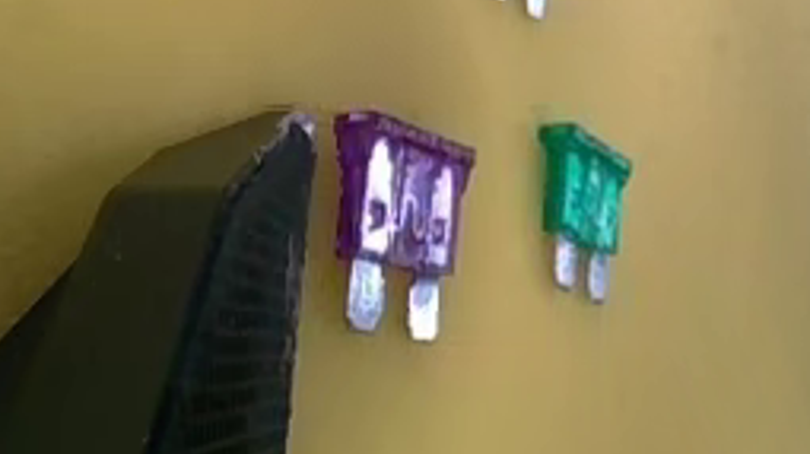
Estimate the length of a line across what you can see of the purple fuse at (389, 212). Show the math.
True span ≈ 1.9 cm
Edge pixels: (365, 332), (408, 123)
Apparent span = √((408 - 365)² + (332 - 123)²) = 213 px
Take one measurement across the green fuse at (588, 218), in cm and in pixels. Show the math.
True span ≈ 2.1 cm
Edge pixels: (583, 132), (594, 300)
Apparent span = √((594 - 583)² + (300 - 132)²) = 168 px
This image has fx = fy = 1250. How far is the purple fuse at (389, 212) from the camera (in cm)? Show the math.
Distance = focal length × true span / apparent span = 1250 × 1.9 / 213 = 11.2 cm
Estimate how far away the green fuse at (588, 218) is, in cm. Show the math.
Distance = focal length × true span / apparent span = 1250 × 2.1 / 168 = 15.6 cm
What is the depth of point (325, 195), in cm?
10.7
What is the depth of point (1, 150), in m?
0.077
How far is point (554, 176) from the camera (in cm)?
14.6
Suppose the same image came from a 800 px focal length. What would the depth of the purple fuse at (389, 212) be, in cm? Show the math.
Distance = focal length × true span / apparent span = 800 × 1.9 / 213 = 7.1 cm
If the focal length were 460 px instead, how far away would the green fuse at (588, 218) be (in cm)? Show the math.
Distance = focal length × true span / apparent span = 460 × 2.1 / 168 = 5.8 cm
